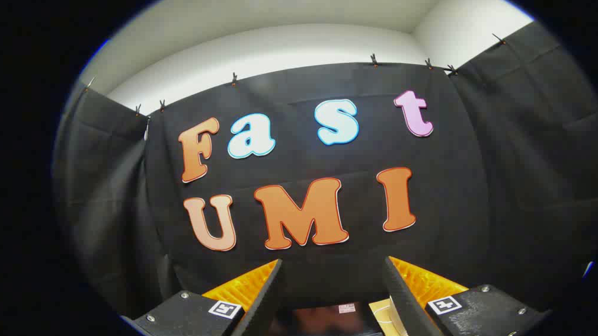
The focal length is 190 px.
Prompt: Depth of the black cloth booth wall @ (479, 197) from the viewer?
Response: 0.632 metres

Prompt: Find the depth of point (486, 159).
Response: 0.640 metres

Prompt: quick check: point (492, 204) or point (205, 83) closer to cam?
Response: point (492, 204)

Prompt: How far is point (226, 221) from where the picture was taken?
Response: 0.750 metres

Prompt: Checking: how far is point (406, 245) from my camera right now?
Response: 0.645 metres

